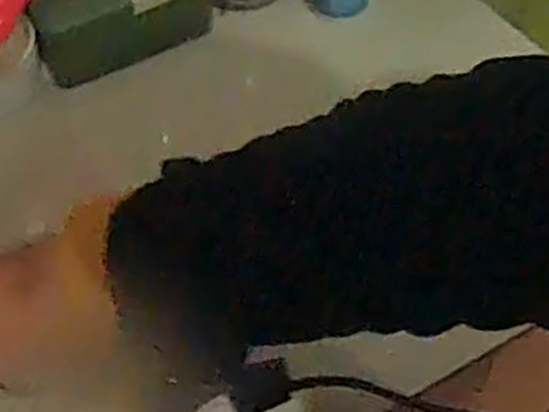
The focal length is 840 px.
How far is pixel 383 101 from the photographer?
35.2 cm

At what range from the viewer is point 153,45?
605 millimetres

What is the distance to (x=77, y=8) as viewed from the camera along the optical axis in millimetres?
563

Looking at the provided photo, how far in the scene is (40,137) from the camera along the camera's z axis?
0.586 m

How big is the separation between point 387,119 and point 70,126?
0.312m

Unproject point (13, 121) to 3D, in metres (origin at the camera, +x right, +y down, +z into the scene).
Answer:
(-0.182, -0.059, 0.571)

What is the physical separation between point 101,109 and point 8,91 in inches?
2.79

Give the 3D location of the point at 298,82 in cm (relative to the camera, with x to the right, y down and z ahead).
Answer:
(1.8, -9.8, 66.4)

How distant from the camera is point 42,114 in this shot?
0.582m

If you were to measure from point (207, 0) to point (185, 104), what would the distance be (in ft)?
0.266

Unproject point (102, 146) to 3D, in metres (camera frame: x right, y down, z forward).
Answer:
(-0.127, -0.044, 0.610)

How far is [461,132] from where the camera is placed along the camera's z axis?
1.132 feet

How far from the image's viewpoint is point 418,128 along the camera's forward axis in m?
0.349

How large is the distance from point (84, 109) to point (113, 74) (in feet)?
0.109

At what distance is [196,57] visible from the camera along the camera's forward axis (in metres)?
0.625

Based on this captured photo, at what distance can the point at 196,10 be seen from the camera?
23.92 inches
